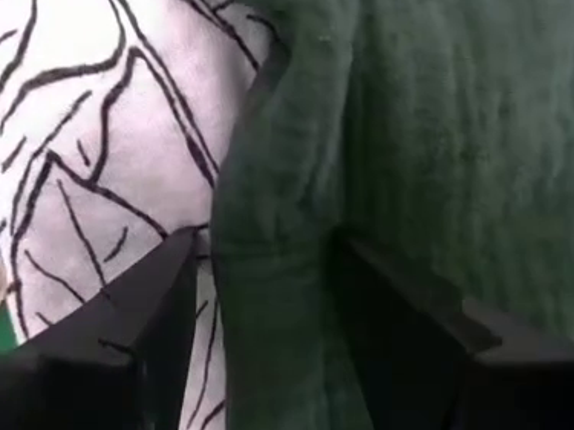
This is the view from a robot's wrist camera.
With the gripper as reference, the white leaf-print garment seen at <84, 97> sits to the left.
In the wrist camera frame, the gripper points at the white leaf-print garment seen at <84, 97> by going up.
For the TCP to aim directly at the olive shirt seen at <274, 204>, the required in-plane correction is 0 millimetres right and 17 millimetres up.
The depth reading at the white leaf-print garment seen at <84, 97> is 90 millimetres.
